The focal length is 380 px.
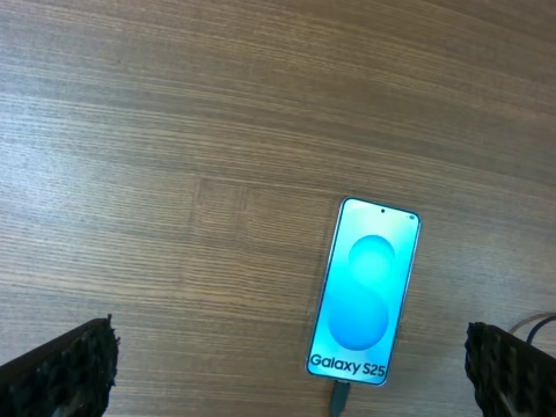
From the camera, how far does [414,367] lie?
0.317 metres

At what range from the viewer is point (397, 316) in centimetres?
30.7

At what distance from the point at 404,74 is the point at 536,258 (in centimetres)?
21.0

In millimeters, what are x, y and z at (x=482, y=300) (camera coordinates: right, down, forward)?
(184, 83, 327)

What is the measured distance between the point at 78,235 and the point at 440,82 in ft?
1.062

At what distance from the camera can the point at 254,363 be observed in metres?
0.299

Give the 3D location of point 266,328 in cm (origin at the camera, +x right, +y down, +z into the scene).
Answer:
(-0.9, 9.6, 30.1)

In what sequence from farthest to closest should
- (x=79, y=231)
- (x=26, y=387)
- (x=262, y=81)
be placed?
1. (x=262, y=81)
2. (x=79, y=231)
3. (x=26, y=387)

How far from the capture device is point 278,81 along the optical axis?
30.7 cm

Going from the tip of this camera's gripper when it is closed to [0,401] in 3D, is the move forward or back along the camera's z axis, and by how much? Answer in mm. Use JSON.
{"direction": "back", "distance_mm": 32}

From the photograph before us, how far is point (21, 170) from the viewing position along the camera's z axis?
11.06 inches

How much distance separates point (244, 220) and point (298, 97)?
0.360ft

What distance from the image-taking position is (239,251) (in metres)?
0.300

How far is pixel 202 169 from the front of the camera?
0.298 metres

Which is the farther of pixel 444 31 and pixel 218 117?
pixel 444 31

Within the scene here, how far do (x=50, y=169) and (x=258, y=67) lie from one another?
17.5 cm

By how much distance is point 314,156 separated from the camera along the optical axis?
310 mm

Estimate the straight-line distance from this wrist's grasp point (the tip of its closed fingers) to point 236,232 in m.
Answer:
0.209

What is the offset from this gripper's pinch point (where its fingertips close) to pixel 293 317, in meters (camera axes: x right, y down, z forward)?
(0.009, 0.055, 0.209)

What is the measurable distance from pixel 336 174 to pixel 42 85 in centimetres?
23.2

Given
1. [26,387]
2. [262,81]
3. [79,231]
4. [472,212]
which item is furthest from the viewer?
[472,212]

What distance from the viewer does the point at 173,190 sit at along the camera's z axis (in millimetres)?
295

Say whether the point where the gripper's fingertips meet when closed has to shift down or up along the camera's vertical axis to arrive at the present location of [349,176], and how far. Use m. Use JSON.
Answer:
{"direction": "up", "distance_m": 0.061}

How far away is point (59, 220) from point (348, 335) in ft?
0.778

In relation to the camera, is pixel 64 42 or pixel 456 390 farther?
pixel 456 390

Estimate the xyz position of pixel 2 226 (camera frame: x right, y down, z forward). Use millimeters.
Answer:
(-197, 13, 278)
